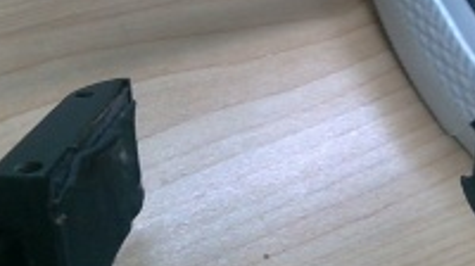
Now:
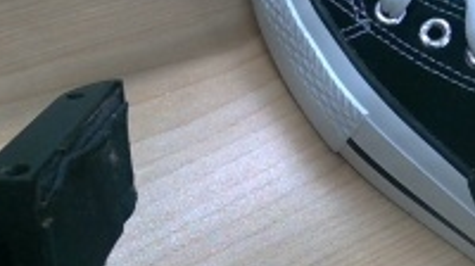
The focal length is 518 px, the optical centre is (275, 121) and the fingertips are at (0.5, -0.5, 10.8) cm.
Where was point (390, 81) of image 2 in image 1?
out of view
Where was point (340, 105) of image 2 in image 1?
[471, 81]
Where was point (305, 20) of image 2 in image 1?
out of view
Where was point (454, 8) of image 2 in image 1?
out of view
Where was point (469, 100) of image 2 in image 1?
out of view
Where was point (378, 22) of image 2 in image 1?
out of view
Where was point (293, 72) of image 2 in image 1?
[412, 42]
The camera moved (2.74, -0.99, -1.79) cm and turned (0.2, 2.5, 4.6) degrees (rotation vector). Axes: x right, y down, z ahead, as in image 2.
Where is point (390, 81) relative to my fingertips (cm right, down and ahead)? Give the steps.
In image 1: out of view, so can't triangulate
Depth ≈ 16.4 cm
Right of the camera = (x - centre x) * depth / focal length = (390 - 275) * 16.4 / 518 = 3.6 cm
Down from the camera = (y - centre y) * depth / focal length = (81 - 121) * 16.4 / 518 = -1.3 cm
From the fingertips = (right, down, depth) - fingertips = (3.6, -1.3, 16.4) - (0.5, -0.5, 10.8) = (3.1, -0.8, 5.6) cm
If I closed now, would that point be between the fingertips? no
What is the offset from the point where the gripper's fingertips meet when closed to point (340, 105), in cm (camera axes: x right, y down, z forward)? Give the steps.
In image 1: (471, 81)
Lens distortion: small
Without the rotation = (471, 81) rotated by (-0.2, -2.5, -4.6) degrees = (442, 69)
Shift in x = 442 - 340 = 102 px
Pixels from centre = 442 - 275 = 167 px
Depth = (focal length * move right - pixels from centre * move ahead) / shift = (518 * 2.74 - 167 * (-1.79)) / 102 = (1419.32 - (-298.93)) / 102 = 1718.25 / 102 = 16.8 cm
Right of the camera = (x - centre x) * depth / focal length = (340 - 275) * 16.8 / 518 = 2.1 cm
Down from the camera = (y - centre y) * depth / focal length = (105 - 121) * 16.8 / 518 = -0.5 cm
From the fingertips = (right, down, depth) - fingertips = (2.1, -0.5, 16.8) - (0.5, -0.5, 10.8) = (1.6, 0.0, 6.0) cm
If I closed now, would that point be between the fingertips? no
